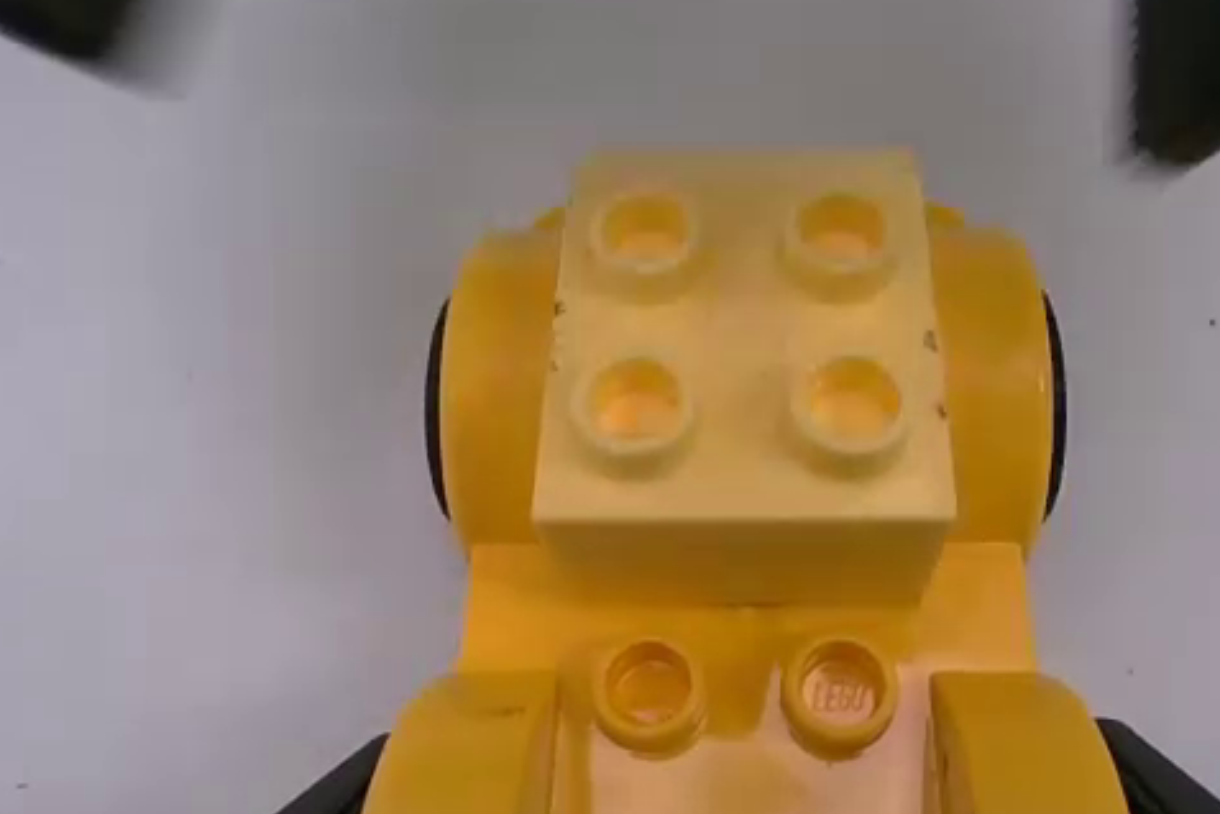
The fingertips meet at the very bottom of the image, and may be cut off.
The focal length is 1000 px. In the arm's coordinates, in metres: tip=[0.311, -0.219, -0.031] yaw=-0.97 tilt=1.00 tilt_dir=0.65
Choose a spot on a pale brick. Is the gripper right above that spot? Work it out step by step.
Pale brick: pixel (745, 436)
Where the gripper would land: (745, 784)
Offset right in the picture ≈ 0.002 m
Offset up in the picture ≈ 0.019 m
Picture right, in the arm's axes = (cos(yaw), sin(yaw)) = (cos(-0.97), sin(-0.97)) = (0.565, -0.825)
Picture up, in the arm's axes = (-sin(yaw), cos(yaw)) = (0.825, 0.565)
Move = offset right × picture right + offset up × picture up = 0.002 × (0.565, -0.825) + 0.019 × (0.825, 0.565) = (0.017, 0.009) m
New position = tip + move = (0.311, -0.219) + (0.017, 0.009) = (0.328, -0.210) m
Distance to move = √(0.017² + 0.009²) = 0.019 m
Lined up (within 0.02 m)? 0.019 < 0.02, so yes
